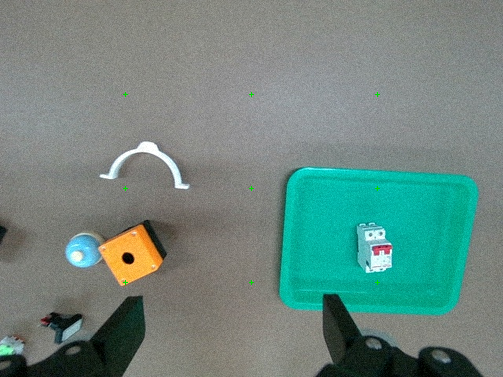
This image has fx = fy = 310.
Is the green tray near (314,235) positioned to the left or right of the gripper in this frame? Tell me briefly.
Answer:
The green tray near (314,235) is positioned to the gripper's right.
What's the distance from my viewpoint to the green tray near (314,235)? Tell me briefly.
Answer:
The range from the camera to the green tray near (314,235) is 55.6 cm.
